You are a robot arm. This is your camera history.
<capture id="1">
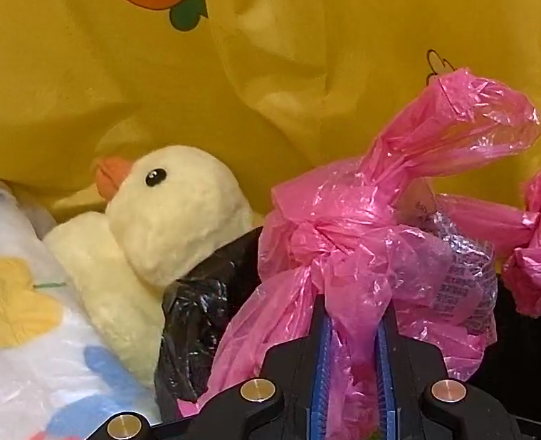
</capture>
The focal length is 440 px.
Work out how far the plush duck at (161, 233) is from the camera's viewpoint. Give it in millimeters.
324
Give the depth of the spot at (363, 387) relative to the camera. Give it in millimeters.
111
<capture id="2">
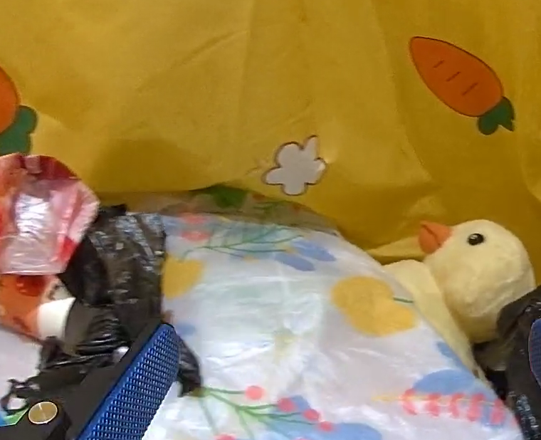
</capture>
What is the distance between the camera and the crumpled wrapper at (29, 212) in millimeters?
274
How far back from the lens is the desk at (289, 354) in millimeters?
310
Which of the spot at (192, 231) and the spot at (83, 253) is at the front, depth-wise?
spot at (83, 253)
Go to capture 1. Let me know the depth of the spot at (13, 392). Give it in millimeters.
205
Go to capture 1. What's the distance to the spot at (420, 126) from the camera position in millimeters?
111
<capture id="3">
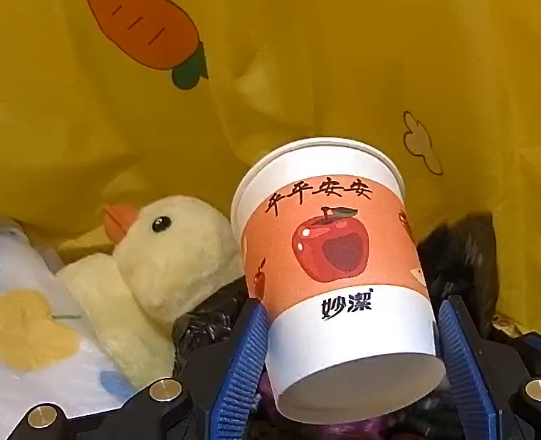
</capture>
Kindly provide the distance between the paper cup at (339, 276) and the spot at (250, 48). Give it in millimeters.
310
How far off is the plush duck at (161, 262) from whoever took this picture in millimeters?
363
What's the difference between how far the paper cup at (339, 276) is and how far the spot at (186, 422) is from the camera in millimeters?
40
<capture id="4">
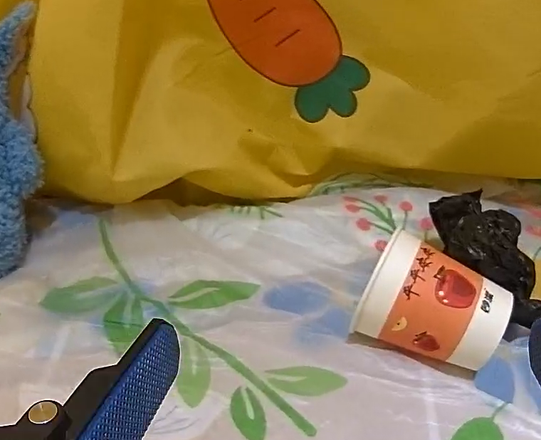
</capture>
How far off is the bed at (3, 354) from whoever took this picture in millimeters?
212
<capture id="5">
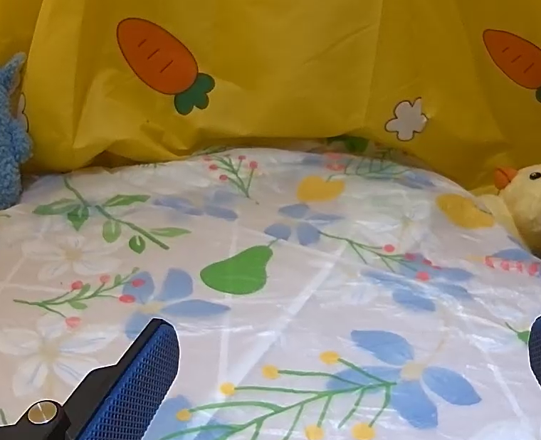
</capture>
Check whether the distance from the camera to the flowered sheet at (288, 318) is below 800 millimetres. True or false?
true
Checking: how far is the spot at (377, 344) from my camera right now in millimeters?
304
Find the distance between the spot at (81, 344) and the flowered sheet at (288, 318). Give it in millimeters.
160
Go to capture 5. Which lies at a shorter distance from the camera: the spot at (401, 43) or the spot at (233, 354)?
spot at (233, 354)
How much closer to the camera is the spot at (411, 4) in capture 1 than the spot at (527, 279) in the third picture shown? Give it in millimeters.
71
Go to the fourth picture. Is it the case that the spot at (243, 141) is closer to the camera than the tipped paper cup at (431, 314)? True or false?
false
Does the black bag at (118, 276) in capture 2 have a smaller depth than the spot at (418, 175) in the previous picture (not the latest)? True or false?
true
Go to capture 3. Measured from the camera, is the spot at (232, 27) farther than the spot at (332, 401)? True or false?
true
